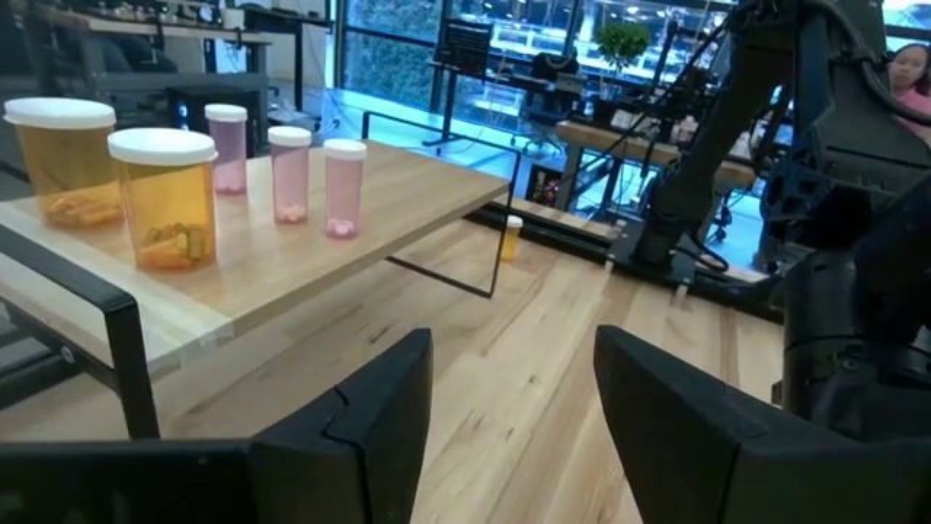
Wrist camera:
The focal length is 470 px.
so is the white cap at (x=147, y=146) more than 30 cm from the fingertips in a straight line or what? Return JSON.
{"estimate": false}
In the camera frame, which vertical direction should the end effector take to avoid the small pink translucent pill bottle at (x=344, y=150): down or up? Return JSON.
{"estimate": "down"}
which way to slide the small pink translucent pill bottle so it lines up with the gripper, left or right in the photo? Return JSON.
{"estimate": "right"}
